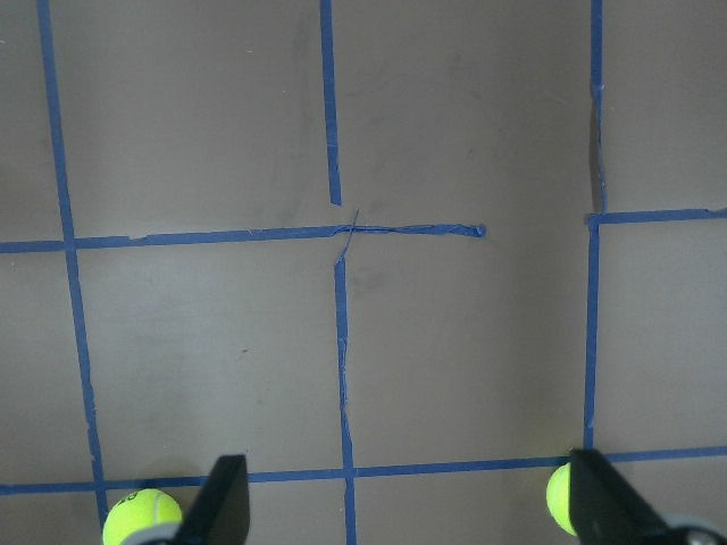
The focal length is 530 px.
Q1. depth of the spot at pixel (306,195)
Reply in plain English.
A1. Around 48.2 centimeters.

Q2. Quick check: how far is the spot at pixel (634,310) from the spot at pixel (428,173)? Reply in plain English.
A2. Around 23.8 centimeters.

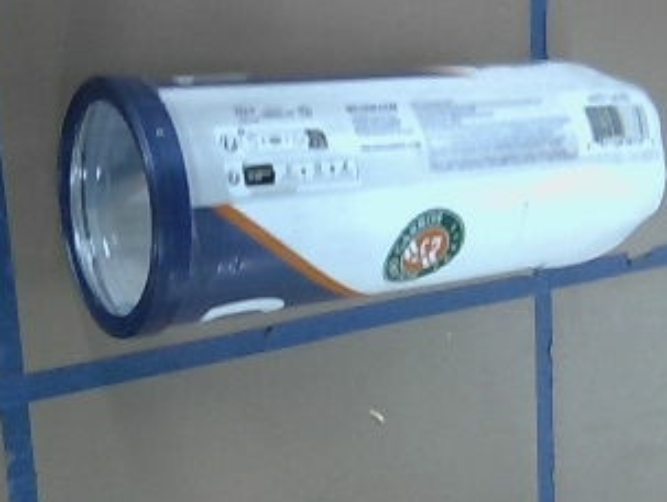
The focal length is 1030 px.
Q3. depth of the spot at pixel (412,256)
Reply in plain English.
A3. Around 33.3 centimeters.

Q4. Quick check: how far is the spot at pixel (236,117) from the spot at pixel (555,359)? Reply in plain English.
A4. Around 23.5 centimeters.

